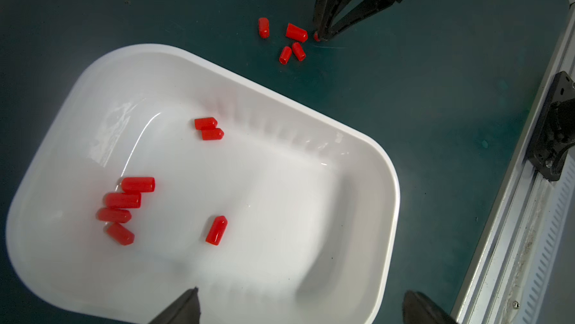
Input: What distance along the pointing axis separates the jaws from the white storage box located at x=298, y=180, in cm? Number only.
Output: 14.3
